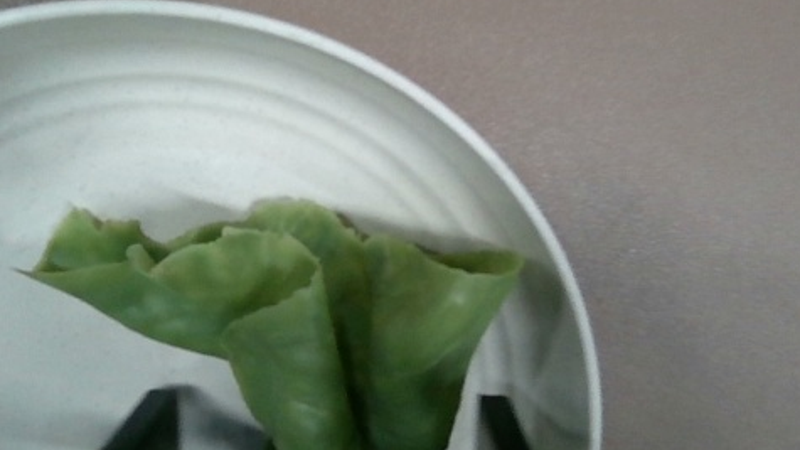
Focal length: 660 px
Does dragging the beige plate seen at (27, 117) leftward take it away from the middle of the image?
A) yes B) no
A
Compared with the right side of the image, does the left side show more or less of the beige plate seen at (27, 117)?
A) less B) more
B
